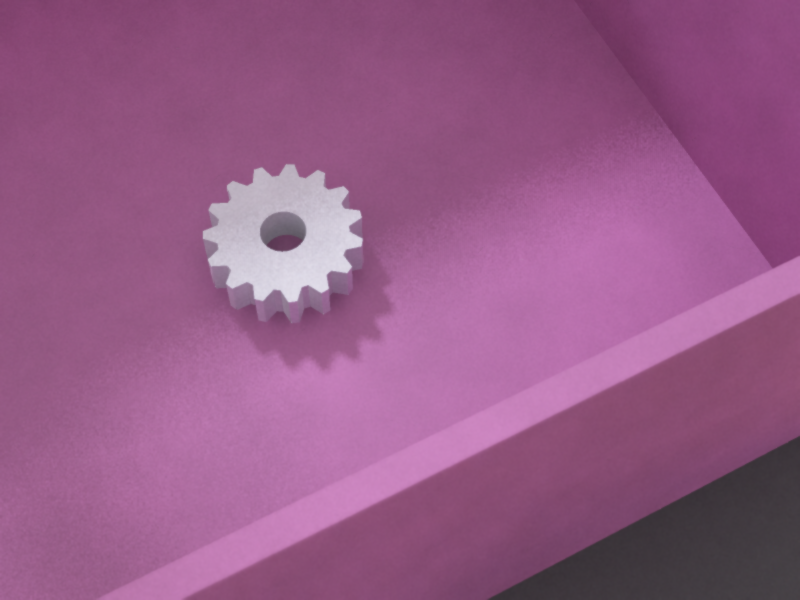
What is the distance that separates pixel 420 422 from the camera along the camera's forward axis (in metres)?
0.39

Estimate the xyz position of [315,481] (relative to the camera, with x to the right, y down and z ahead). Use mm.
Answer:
(-23, 50, 381)

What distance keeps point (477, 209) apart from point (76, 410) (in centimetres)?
13.4

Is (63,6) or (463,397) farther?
(63,6)

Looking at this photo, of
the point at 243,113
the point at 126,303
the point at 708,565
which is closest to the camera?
the point at 708,565

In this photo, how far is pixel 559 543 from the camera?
35.6 centimetres

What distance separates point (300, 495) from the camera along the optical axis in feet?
1.24

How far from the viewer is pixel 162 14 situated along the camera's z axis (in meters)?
0.46

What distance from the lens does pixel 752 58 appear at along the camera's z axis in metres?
0.37

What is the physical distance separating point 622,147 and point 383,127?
0.248 feet

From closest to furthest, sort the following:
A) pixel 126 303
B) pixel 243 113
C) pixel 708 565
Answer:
pixel 708 565, pixel 126 303, pixel 243 113

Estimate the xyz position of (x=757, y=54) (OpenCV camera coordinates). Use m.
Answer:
(0.096, -0.066, 0.371)

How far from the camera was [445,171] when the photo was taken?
428mm

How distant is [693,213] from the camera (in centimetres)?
42.2

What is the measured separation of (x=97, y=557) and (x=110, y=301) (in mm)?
78

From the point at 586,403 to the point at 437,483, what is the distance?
0.03 metres

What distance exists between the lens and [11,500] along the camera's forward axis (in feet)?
1.24

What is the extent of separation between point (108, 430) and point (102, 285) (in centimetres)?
4.7

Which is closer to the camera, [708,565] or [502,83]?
[708,565]

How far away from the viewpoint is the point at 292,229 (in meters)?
0.41

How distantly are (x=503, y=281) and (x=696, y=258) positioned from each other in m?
0.06

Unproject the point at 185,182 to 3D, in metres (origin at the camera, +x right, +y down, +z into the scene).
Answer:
(-0.066, -0.036, 0.426)
